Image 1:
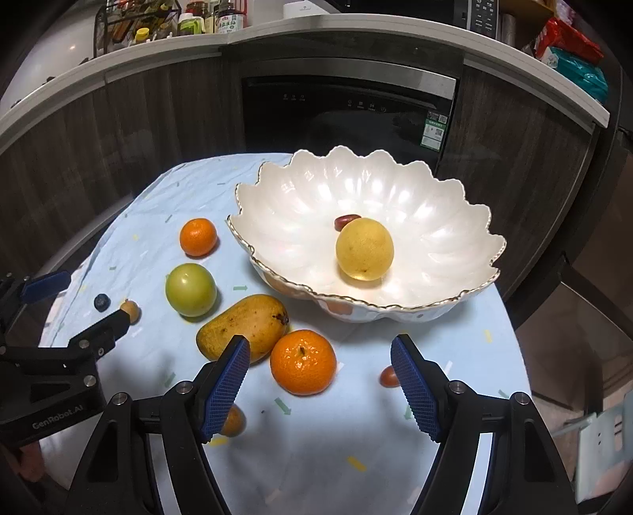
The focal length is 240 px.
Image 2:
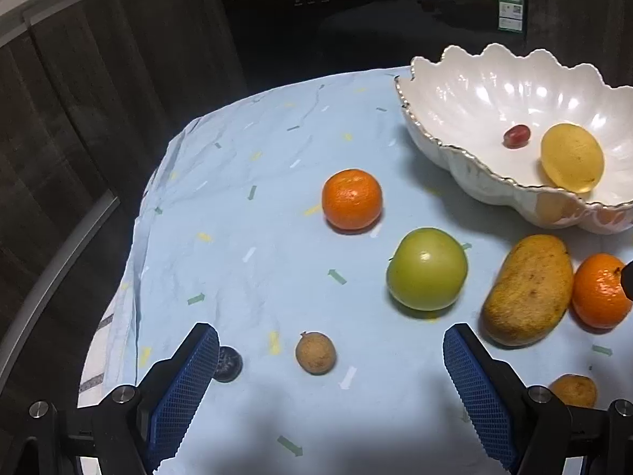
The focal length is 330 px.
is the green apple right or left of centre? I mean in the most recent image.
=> right
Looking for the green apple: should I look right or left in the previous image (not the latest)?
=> left
